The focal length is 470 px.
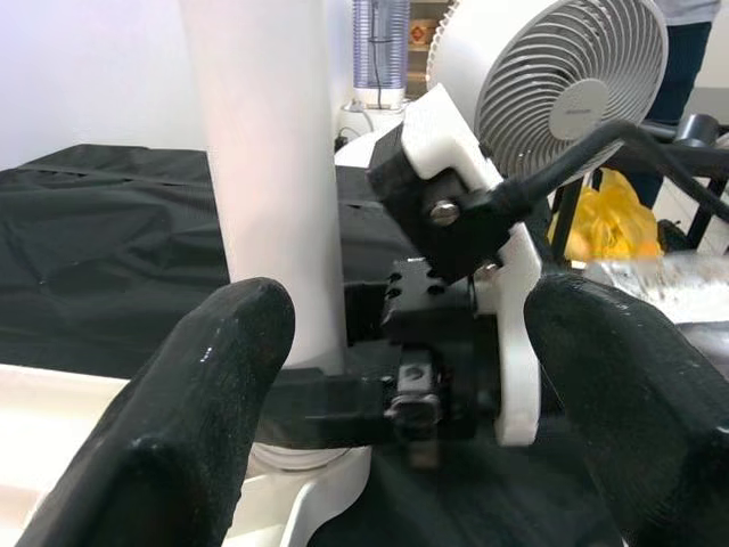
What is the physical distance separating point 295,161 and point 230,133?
2.2 cm

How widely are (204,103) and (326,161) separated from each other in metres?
0.04

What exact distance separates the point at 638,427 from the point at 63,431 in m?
0.21

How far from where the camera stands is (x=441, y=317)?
0.483 feet

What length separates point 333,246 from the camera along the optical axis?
167mm

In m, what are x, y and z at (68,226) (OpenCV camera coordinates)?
(-0.262, -0.041, 0.399)

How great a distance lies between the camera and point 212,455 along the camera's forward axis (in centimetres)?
6.1

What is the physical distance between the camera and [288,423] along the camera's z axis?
0.14 meters

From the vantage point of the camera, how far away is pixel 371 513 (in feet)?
0.60

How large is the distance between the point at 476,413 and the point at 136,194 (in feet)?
1.41

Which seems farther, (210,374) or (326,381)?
(326,381)

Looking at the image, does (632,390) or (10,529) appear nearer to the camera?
(632,390)

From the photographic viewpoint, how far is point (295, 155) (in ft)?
0.49

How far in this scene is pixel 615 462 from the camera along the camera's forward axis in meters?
0.07

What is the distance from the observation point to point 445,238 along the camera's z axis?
0.13 meters

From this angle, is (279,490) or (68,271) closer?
(279,490)

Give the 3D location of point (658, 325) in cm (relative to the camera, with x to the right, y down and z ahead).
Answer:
(4.4, 0.8, 7.0)
